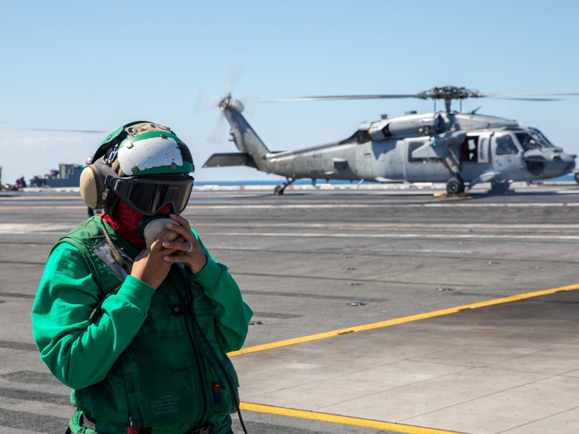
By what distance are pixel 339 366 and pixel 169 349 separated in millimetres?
4868

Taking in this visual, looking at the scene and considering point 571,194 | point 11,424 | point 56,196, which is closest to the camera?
point 11,424

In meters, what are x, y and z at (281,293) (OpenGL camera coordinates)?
(-0.11, -1.10, -12.22)

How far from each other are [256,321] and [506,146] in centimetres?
2823

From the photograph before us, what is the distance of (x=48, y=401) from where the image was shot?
6.56 meters

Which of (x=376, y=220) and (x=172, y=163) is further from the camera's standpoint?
(x=376, y=220)

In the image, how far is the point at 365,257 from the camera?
643 inches

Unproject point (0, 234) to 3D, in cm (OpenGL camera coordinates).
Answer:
(-831, -51, -2463)

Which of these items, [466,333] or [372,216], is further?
[372,216]

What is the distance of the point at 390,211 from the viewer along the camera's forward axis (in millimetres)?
29529

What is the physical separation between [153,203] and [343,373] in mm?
4724

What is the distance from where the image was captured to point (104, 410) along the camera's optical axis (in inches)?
106

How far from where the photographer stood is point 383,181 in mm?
40843

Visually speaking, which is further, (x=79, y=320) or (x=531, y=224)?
(x=531, y=224)

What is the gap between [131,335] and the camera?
8.48 feet

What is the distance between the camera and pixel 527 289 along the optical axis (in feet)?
39.0

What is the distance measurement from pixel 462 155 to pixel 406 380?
104 feet

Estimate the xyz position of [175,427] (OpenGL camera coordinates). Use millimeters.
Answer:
(-362, -668, -2707)

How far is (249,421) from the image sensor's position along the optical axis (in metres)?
5.95

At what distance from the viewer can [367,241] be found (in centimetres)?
1971

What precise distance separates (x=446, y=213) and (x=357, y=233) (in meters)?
6.71

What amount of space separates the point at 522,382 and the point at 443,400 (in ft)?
2.67

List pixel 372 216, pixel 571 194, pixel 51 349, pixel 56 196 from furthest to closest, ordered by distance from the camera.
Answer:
pixel 56 196, pixel 571 194, pixel 372 216, pixel 51 349
